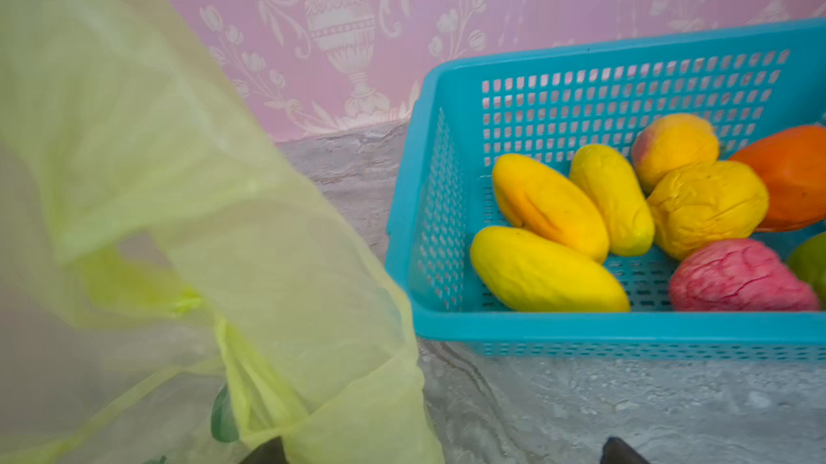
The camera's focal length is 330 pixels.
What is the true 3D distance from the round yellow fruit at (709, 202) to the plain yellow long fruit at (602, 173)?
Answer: 76 millimetres
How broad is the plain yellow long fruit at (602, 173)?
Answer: 37 millimetres
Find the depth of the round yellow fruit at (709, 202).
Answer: 228 millimetres
